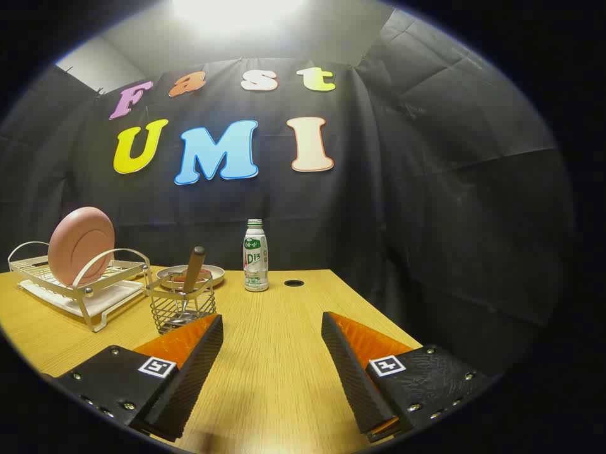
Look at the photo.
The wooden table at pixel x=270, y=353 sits 21 centimeters from the camera.
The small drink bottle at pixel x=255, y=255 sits 47 centimeters from the camera.
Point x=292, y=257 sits 74 centimeters from the camera.
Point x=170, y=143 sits 70 centimeters from the camera.
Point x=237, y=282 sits 55 centimeters from the camera.
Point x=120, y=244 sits 64 centimeters from the camera.
